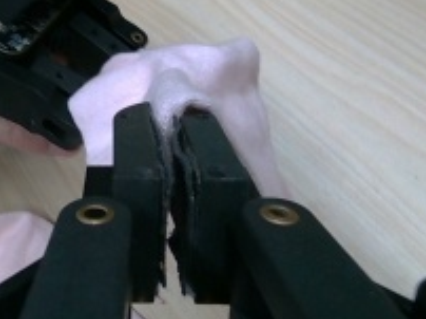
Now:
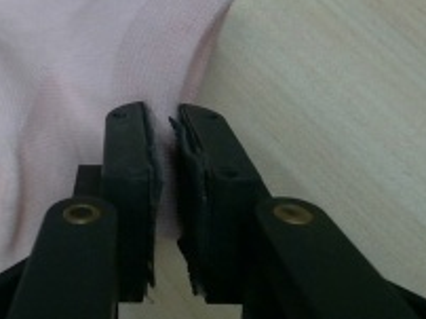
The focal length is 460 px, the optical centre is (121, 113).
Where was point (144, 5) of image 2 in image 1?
out of view
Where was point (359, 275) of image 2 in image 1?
on the gripper
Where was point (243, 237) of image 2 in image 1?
on the gripper
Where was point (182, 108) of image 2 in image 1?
on the gripper
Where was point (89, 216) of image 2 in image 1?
on the gripper
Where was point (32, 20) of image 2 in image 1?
out of view
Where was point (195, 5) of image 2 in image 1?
out of view
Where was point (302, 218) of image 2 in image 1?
on the gripper
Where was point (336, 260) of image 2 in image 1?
on the gripper
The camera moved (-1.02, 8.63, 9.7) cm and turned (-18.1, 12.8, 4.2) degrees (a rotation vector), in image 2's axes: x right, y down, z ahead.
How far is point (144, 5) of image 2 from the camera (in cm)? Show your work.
In image 1: out of view, so can't triangulate
Depth by eye ≈ 10.1 cm
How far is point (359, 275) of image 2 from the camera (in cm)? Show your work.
In image 1: it moves with the camera, so can't triangulate
Depth by eye ≈ 5.7 cm
